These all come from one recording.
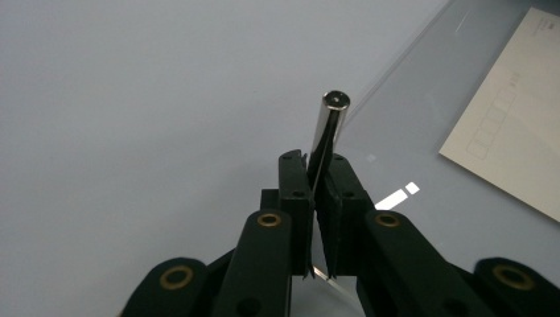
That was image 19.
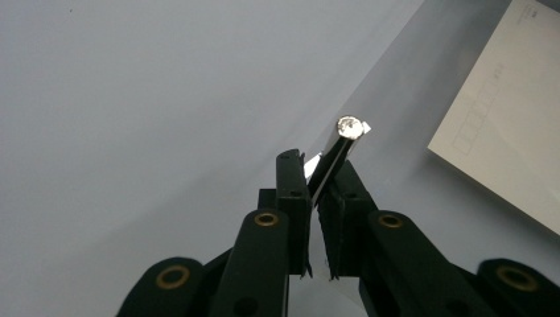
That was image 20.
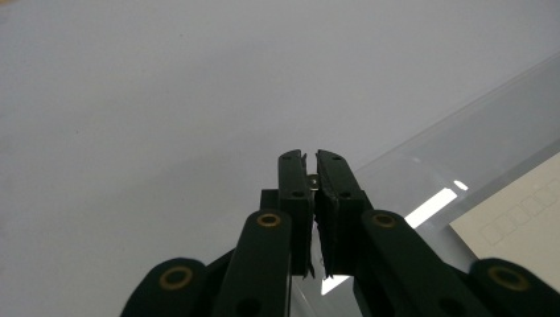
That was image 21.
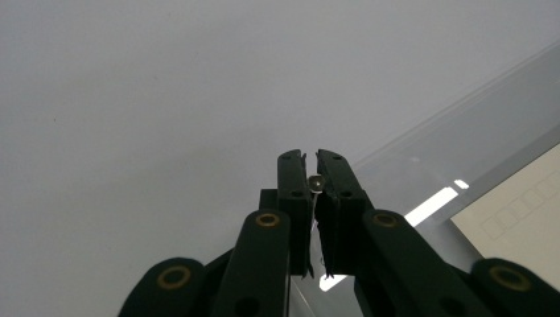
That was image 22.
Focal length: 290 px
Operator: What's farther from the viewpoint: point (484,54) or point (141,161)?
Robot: Point (484,54).
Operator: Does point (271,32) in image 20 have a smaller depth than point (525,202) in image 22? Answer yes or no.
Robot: No.
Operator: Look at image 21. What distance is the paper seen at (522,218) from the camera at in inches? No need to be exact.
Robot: Approx. 6in.
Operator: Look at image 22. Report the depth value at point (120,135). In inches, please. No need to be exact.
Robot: Approx. 6in.
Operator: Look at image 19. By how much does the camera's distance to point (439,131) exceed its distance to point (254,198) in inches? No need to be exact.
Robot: Approx. 1in.
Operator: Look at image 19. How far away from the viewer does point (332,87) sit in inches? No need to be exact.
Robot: Approx. 7in.
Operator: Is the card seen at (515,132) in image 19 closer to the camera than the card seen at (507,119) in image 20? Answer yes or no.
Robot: Yes.
